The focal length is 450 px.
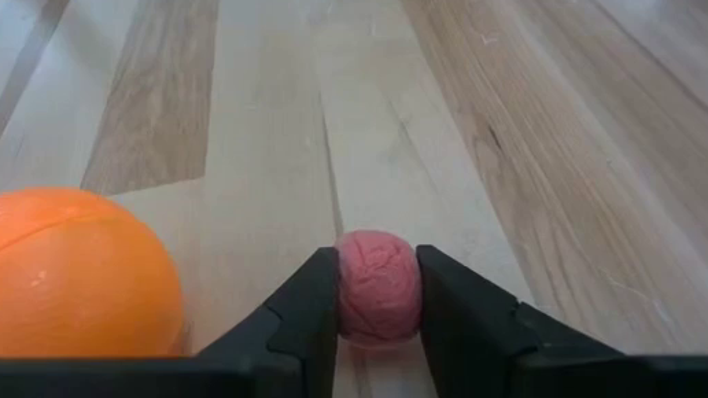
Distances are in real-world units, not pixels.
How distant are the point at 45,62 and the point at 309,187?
0.162m

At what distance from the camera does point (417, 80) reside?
166mm

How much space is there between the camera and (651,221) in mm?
120

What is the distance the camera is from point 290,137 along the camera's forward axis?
15.4 cm

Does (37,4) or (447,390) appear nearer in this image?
(447,390)

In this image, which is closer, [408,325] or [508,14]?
[408,325]

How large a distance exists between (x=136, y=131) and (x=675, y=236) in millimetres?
176

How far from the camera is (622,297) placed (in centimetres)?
10.9

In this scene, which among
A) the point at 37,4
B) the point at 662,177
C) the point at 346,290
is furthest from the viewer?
the point at 37,4

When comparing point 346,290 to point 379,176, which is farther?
point 379,176

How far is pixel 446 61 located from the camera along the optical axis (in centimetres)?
17.1

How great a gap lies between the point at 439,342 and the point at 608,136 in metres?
0.094

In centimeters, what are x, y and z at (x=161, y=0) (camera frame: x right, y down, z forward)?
(-10.3, -10.6, 23.0)

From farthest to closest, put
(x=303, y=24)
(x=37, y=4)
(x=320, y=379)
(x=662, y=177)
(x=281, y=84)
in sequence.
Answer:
(x=37, y=4)
(x=303, y=24)
(x=281, y=84)
(x=662, y=177)
(x=320, y=379)

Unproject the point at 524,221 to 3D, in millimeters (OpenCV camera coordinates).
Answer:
(47, 6, 124)

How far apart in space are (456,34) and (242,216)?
114 millimetres

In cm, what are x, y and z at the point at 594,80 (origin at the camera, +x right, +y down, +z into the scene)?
(8.3, -4.1, 15.6)

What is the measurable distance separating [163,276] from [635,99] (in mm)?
152

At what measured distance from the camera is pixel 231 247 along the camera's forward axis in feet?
0.423

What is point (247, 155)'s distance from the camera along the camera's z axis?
151mm

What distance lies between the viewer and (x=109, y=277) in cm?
8.1

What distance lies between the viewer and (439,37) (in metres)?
0.181
